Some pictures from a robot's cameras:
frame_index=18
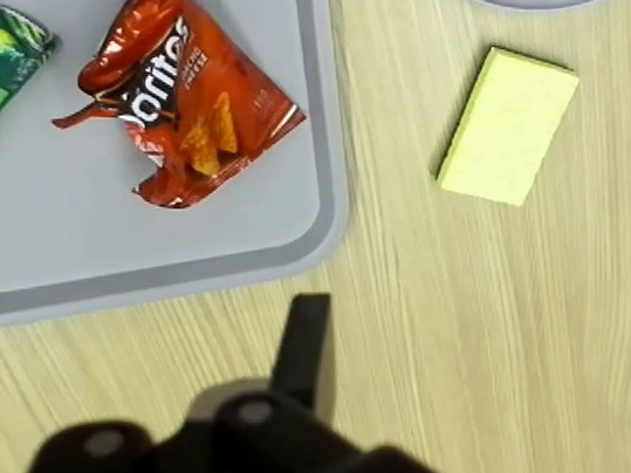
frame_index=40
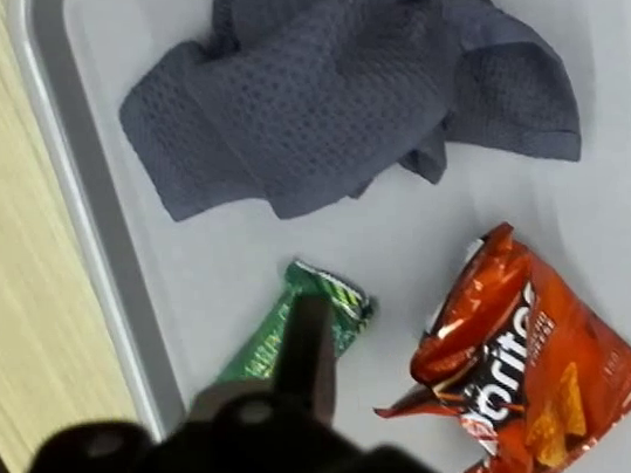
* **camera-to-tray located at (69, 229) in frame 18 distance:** 61.7 centimeters
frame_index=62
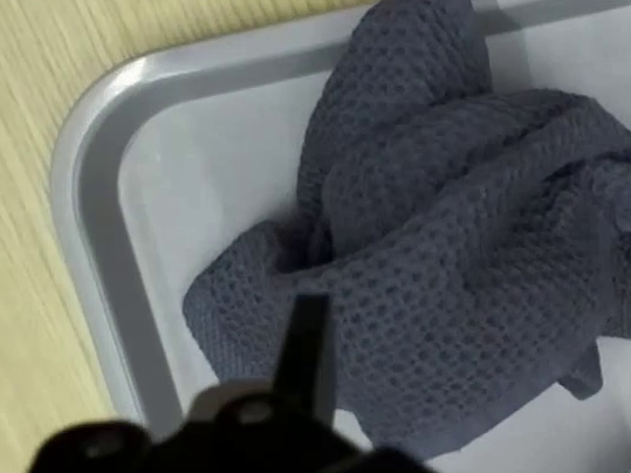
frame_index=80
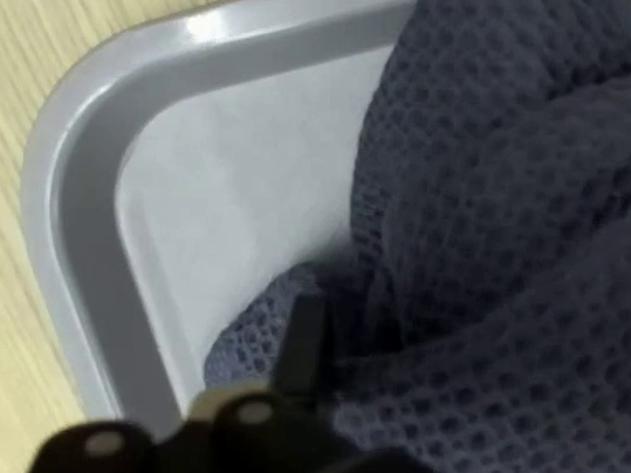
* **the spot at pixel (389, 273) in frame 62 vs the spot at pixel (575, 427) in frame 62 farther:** The spot at pixel (575, 427) in frame 62
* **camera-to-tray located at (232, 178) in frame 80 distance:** 23.8 centimeters
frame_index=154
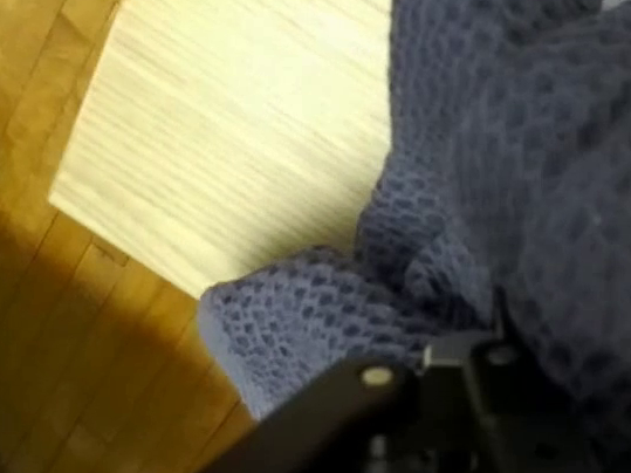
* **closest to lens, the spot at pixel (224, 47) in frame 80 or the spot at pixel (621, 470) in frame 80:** The spot at pixel (621, 470) in frame 80
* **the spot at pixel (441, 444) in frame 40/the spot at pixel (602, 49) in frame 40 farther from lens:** The spot at pixel (441, 444) in frame 40
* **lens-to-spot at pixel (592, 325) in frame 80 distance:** 13.9 centimeters
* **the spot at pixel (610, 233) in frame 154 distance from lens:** 11.9 centimeters
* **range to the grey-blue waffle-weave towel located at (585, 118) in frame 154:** 12.7 centimeters
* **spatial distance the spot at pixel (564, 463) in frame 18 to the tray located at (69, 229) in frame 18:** 52.1 centimeters
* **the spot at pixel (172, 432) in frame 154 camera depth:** 125.8 centimeters
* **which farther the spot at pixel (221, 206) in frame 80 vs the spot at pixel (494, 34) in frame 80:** The spot at pixel (221, 206) in frame 80
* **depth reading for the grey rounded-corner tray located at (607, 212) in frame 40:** 42.5 centimeters
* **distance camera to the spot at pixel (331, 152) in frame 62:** 28.6 centimeters
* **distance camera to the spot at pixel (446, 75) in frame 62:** 26.4 centimeters
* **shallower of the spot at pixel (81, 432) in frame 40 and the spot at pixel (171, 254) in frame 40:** The spot at pixel (81, 432) in frame 40
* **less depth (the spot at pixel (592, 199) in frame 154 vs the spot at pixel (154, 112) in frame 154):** The spot at pixel (592, 199) in frame 154
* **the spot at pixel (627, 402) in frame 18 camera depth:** 79.8 centimeters
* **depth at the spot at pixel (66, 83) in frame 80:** 22.5 centimeters
